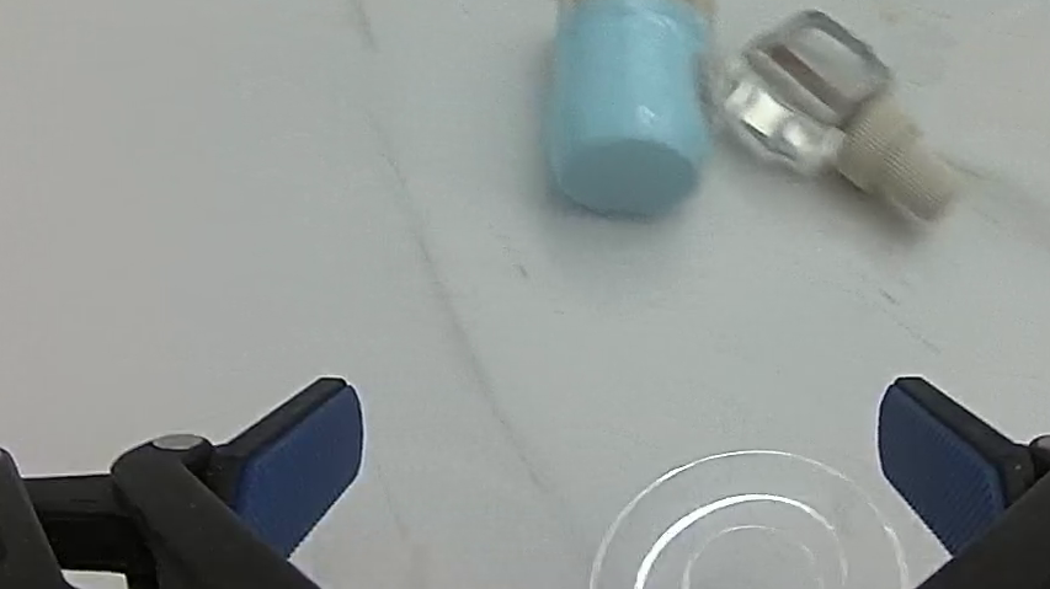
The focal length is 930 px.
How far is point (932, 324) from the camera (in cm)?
24.9
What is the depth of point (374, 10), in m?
0.292
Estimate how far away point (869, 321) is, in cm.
24.8
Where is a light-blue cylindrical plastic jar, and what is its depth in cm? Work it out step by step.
Pixel: (624, 111)
Endpoints: (553, 76), (699, 80)
Apparent size = √((699 - 553)² + (80 - 76)²) = 146 px
Actual size ≈ 3.8 cm
Distance = focal length · actual size / apparent size = 930 · 3.8 / 146 = 24.2 cm
